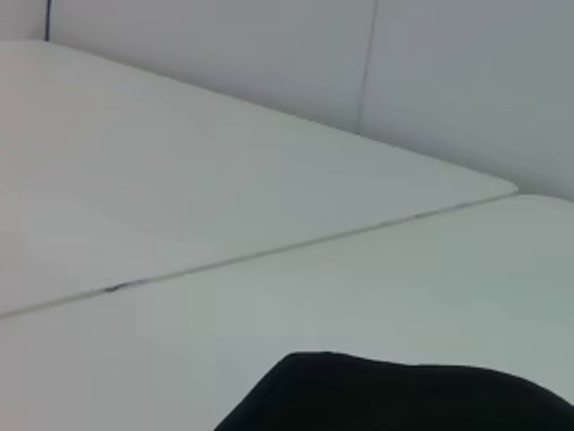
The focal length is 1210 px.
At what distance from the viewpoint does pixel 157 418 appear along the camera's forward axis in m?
0.481

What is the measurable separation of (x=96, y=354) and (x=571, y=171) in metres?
0.551

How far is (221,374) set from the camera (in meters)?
0.532

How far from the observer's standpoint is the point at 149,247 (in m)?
0.696

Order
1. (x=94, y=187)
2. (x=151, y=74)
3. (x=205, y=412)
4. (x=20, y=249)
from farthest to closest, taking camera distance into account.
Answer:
(x=151, y=74)
(x=94, y=187)
(x=20, y=249)
(x=205, y=412)

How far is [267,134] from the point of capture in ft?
3.392

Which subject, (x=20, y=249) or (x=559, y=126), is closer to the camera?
(x=20, y=249)

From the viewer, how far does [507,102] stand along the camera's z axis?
100.4 cm

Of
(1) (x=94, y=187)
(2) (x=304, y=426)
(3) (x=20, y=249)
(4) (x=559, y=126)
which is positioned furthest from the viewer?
(4) (x=559, y=126)

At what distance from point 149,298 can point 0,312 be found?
0.077 m

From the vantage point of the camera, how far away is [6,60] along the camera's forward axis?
116.6 centimetres

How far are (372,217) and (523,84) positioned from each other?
9.37 inches

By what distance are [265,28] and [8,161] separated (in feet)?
1.242

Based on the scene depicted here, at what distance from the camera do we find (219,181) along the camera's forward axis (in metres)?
0.858

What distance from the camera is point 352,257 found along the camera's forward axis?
73.3 cm

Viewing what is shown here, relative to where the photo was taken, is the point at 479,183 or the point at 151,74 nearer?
the point at 479,183

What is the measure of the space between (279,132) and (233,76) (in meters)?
0.139

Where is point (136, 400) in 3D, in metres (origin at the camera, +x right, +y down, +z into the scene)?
(-0.061, 0.075, 0.495)

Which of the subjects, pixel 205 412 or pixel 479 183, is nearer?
pixel 205 412

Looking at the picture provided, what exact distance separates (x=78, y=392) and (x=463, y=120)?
0.605m

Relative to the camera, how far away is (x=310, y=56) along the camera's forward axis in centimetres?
111.3

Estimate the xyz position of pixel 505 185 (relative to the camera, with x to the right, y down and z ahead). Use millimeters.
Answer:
(179, -25, 989)

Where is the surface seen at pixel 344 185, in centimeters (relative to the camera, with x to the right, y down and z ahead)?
(4.3, -2.2, 90.7)
